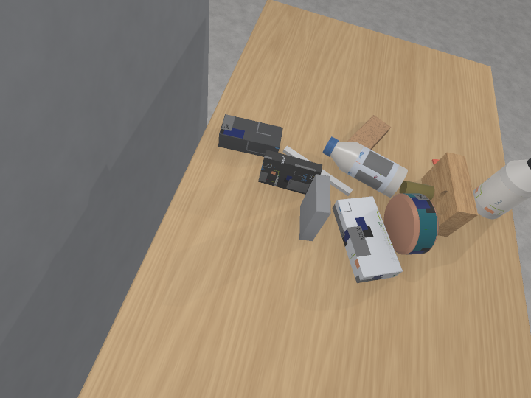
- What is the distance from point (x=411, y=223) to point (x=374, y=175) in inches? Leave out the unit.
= 4.1
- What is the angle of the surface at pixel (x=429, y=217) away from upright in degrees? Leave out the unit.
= 75
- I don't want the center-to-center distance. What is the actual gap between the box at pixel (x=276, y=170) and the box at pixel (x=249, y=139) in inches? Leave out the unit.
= 1.4
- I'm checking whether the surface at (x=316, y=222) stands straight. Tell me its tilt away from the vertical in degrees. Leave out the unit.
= 0
